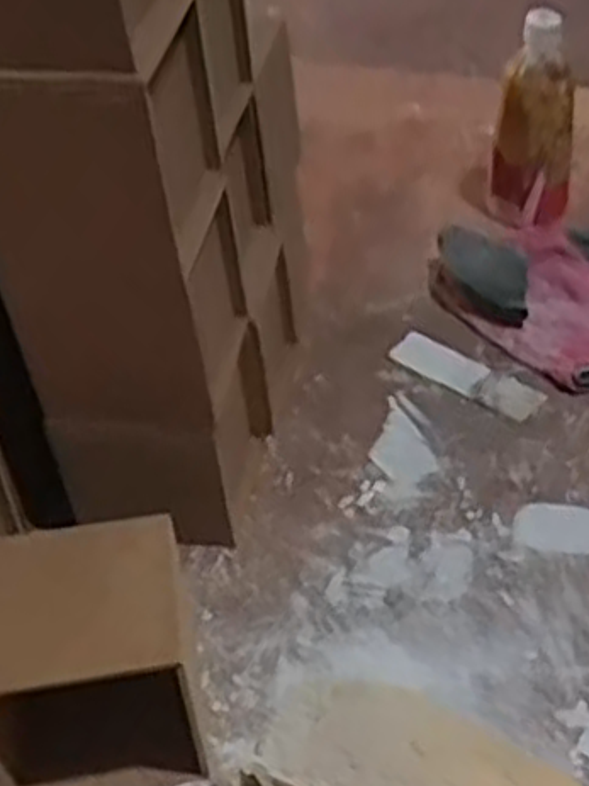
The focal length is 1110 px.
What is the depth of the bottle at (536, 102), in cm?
99.1
